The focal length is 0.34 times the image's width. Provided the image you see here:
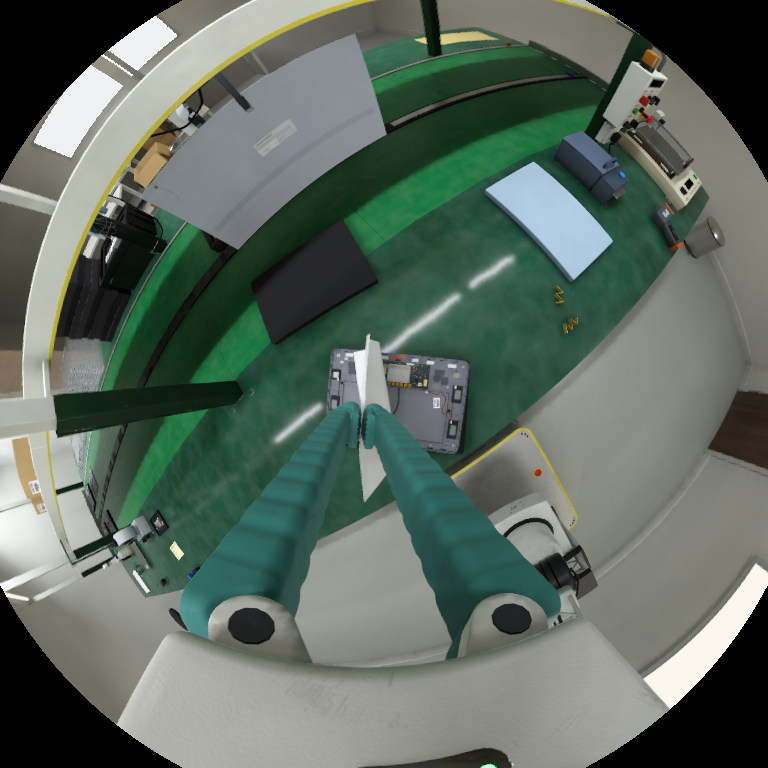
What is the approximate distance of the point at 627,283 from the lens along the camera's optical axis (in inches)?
17.24

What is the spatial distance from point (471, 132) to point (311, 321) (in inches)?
29.45

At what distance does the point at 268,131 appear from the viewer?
257mm

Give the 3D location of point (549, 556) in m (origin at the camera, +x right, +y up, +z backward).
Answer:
(0.457, -0.477, -0.508)

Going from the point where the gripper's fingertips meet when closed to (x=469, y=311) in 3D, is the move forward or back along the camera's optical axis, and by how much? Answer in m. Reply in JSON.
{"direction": "forward", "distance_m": 0.231}

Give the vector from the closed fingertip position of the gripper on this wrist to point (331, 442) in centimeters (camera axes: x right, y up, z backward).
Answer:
(-0.9, 0.7, 12.8)

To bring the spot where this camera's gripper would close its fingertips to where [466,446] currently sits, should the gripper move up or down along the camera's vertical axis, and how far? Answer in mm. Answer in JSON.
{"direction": "down", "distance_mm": 91}

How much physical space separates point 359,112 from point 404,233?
308 mm

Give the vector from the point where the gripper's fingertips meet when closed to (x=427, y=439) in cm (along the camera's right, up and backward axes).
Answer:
(11.8, -7.1, -24.0)

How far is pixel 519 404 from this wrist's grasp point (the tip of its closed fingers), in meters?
0.390

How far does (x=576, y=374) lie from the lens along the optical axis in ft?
3.762

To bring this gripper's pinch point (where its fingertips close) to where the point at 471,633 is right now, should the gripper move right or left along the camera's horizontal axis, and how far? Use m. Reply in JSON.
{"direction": "right", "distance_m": 0.043}

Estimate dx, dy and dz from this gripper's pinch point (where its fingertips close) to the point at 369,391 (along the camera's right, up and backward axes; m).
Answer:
(0.006, 0.036, -0.055)

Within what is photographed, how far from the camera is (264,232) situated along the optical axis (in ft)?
2.029

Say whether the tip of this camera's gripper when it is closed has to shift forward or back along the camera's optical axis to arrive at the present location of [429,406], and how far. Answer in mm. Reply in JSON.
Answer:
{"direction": "forward", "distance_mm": 236}

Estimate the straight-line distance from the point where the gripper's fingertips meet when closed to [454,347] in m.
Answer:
0.324

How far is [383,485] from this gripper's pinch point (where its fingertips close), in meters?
0.345

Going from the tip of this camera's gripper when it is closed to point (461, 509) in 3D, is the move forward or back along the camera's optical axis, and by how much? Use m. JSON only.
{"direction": "back", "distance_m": 0.204}

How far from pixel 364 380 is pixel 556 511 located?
120.8cm

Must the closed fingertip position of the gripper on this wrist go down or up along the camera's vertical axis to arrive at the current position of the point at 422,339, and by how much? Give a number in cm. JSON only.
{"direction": "up", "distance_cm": 14.2}
